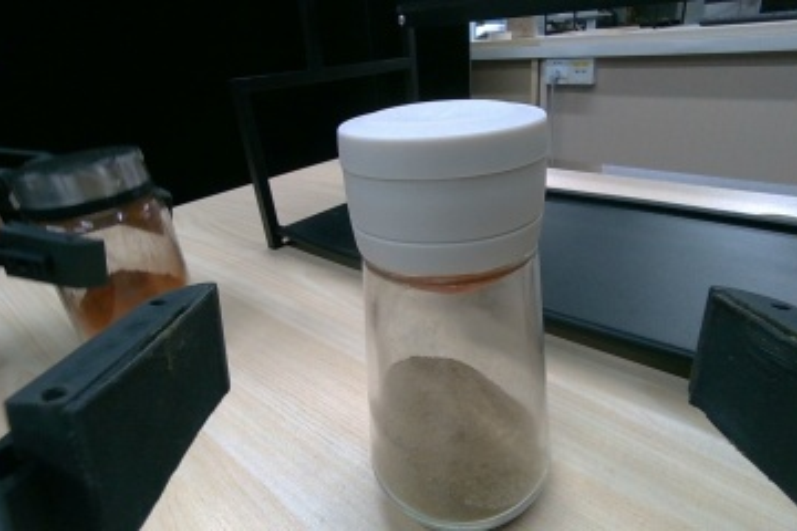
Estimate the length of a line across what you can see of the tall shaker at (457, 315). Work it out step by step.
Physical size ≈ 5.5 cm
Opposite edges: (366, 315), (541, 315)
Size in the image = 541 - 366 = 175 px
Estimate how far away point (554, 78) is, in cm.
163.1
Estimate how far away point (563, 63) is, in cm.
159.1
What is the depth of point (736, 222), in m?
0.389
